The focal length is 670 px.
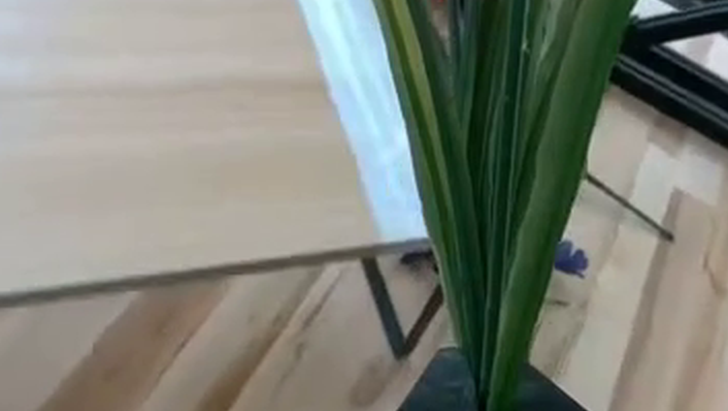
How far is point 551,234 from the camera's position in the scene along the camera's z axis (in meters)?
0.09

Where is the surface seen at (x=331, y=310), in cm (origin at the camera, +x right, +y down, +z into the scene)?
(-2.1, 7.1, 44.8)

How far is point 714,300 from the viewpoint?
1.714 ft

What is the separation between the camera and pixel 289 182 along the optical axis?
1.047 feet

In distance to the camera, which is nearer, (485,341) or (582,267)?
(485,341)

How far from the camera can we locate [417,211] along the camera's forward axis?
32.6 cm

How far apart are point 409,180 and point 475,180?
0.772ft

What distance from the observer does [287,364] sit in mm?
419

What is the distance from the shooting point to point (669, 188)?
0.59 meters

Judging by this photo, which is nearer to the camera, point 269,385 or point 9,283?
point 9,283

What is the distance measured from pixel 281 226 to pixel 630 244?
13.77 inches

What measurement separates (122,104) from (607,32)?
0.920 ft

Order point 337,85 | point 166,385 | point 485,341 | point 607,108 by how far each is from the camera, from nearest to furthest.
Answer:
point 485,341 < point 337,85 < point 166,385 < point 607,108

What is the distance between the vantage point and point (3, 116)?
30.7cm

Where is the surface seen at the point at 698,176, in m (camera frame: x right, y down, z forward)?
(0.315, -0.028, 0.607)

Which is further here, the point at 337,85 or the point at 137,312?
the point at 137,312

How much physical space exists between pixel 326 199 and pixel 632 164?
0.38 m

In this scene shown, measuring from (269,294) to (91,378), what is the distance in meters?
0.12

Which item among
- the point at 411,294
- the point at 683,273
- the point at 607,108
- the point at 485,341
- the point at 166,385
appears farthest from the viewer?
the point at 607,108

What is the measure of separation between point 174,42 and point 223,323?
6.78 inches

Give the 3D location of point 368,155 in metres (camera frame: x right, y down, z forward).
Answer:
(0.003, -0.024, 0.338)

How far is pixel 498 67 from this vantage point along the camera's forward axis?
0.10 meters

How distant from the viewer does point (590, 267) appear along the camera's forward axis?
1.691 ft
